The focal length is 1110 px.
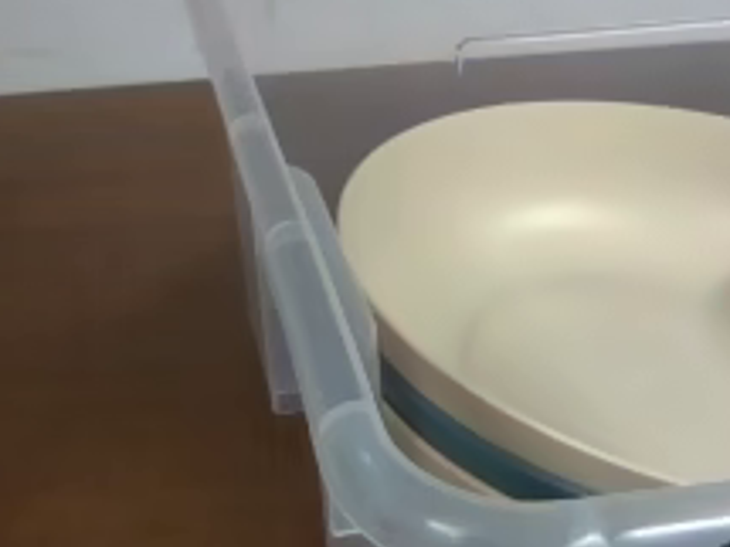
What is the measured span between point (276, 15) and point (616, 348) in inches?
6.13

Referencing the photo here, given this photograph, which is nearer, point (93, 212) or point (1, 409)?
point (1, 409)

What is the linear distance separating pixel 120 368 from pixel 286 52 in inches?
5.04

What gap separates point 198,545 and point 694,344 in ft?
0.556

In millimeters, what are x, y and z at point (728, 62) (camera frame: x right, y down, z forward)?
(131, -78, 429)

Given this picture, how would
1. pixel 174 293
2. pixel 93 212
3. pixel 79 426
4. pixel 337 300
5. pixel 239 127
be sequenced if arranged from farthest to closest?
pixel 93 212, pixel 174 293, pixel 79 426, pixel 239 127, pixel 337 300

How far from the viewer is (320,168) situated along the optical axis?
1.355 ft

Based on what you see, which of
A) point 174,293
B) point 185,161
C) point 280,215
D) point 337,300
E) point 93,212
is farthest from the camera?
point 185,161

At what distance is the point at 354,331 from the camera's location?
0.188m

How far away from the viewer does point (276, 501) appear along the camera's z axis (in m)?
0.343

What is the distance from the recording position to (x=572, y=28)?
1.336ft

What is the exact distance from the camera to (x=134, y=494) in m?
0.342

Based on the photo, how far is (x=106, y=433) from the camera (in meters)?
0.366

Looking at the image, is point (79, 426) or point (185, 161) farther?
point (185, 161)

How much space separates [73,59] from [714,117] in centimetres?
34.8

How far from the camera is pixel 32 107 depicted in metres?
0.581

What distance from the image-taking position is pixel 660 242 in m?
0.404

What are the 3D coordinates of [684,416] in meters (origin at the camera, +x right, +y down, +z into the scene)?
(0.091, 0.041, 0.343)

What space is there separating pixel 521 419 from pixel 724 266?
0.565ft

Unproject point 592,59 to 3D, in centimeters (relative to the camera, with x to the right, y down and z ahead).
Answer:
(8.0, -7.8, 41.5)

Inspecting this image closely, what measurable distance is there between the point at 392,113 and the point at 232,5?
7.4cm

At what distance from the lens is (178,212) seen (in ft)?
1.609

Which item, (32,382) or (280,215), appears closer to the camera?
(280,215)
